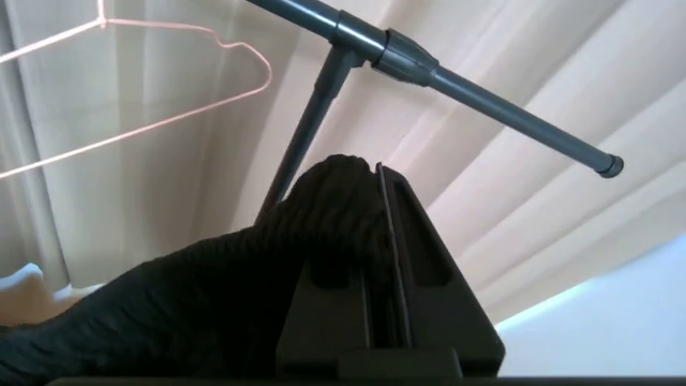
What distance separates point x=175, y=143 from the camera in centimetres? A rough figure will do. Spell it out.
Seventy centimetres

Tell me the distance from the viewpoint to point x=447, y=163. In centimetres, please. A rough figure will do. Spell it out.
Seventy-one centimetres

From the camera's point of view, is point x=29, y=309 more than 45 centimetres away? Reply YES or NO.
YES

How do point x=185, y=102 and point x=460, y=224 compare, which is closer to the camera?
Point x=185, y=102

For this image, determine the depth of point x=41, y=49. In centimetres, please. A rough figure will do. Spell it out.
Fifty-four centimetres

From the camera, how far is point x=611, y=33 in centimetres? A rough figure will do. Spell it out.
Forty-nine centimetres

